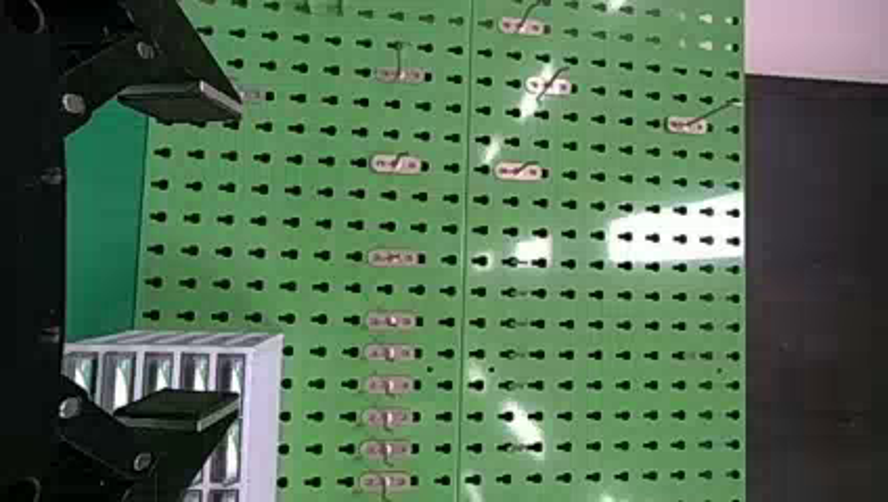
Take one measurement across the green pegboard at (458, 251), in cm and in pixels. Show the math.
Actual size ≈ 98.7 cm
Endpoints: (143, 251), (742, 251)
Size in the image = 742 - 143 = 599 px
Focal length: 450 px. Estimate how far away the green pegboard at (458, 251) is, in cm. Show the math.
Depth = focal length * actual size / size in the image = 450 * 98.7 / 599 = 74.1 cm
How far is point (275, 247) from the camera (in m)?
0.704
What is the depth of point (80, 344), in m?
0.538
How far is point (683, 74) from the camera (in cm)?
79.8
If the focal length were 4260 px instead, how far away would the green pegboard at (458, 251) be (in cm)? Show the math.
Depth = focal length * actual size / size in the image = 4260 * 98.7 / 599 = 701.9 cm
